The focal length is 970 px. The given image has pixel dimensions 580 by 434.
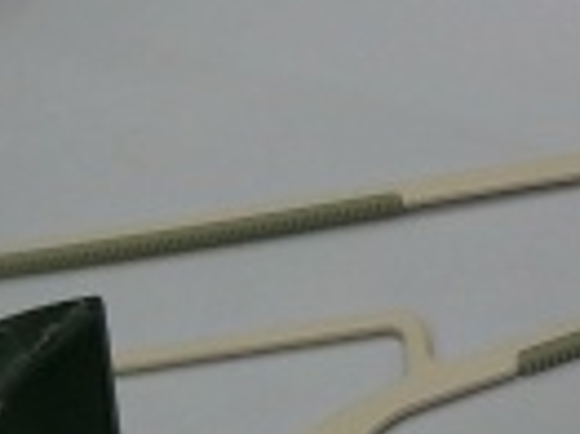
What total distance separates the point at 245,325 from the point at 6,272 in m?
0.086

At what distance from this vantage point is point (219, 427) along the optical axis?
10.03 inches

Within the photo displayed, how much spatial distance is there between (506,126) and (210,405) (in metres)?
0.142

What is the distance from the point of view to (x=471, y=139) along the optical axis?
12.85 inches

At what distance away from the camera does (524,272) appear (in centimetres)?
27.2

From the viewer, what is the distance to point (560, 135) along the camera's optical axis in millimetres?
317

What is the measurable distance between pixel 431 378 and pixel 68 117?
202 millimetres

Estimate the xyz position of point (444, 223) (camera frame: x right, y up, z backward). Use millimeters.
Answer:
(49, -2, -297)

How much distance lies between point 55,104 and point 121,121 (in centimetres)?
3.6

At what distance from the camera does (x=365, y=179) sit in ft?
1.056

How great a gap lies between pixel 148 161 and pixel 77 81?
0.073m

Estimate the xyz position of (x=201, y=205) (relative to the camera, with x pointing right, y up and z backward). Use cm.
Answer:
(-2.7, 0.3, -33.0)

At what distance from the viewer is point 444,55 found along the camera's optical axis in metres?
0.371

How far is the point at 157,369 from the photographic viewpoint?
277mm

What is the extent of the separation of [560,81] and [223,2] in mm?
166

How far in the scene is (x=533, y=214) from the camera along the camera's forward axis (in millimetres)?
291

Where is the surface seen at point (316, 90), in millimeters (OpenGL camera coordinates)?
(12, 47, -369)

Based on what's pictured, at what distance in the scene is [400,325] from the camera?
0.266m
